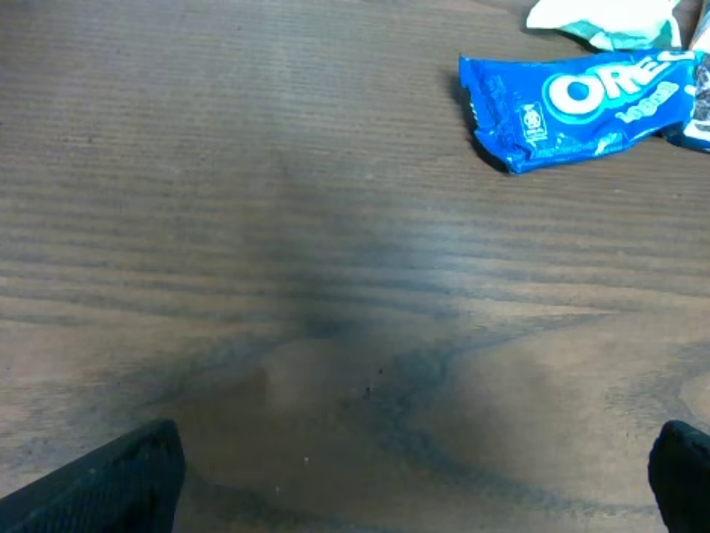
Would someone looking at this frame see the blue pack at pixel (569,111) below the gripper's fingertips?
no
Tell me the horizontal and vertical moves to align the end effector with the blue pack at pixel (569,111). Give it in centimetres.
right 6.9cm, up 4.1cm
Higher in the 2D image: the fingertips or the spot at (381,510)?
the fingertips
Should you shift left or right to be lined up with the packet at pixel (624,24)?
right
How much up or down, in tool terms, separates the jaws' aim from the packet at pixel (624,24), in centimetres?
up 7.7cm
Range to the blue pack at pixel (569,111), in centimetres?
around 21.7cm
